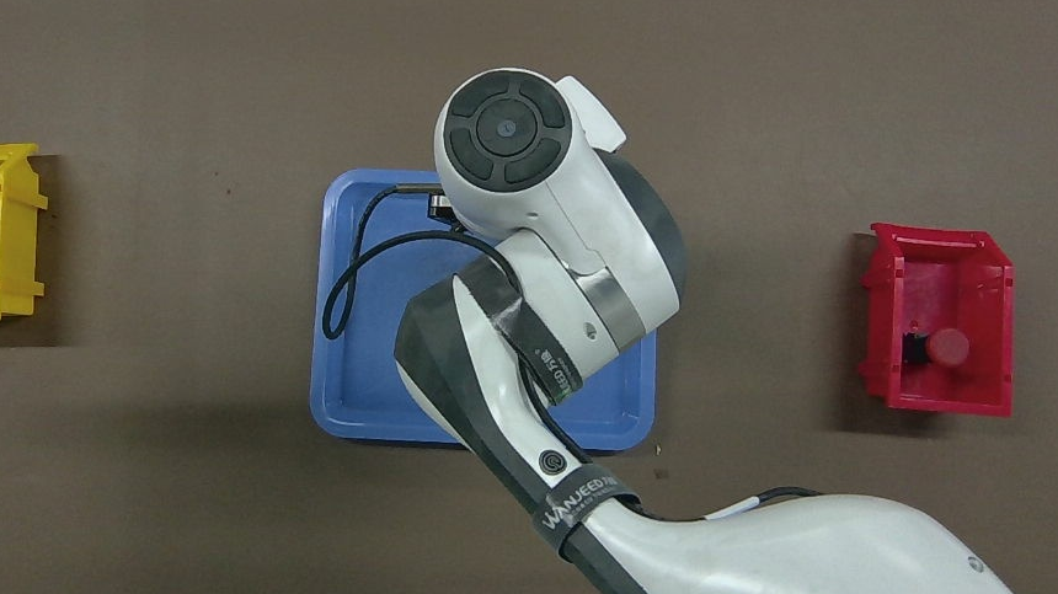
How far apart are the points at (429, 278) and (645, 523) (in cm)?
47.9
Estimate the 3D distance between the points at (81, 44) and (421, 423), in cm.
53.2
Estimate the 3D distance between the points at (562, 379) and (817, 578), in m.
0.169
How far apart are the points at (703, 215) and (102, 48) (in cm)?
64.8
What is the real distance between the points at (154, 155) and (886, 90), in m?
0.764
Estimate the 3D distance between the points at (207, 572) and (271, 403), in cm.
17.0
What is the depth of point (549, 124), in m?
0.441
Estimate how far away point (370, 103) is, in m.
0.880
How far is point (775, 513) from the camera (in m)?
0.387
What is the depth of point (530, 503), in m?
0.430
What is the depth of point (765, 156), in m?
0.873
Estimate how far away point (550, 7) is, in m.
0.890
